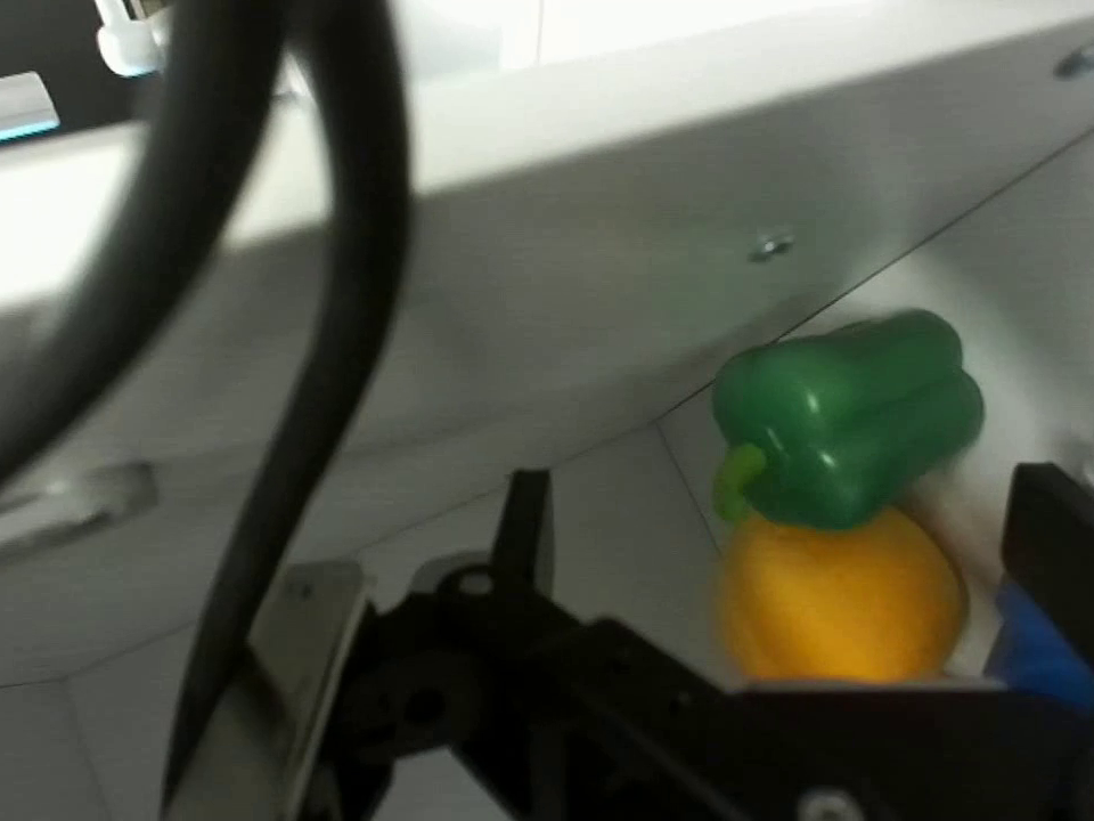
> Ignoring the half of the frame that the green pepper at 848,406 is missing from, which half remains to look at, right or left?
right
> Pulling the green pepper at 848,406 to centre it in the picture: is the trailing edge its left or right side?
right
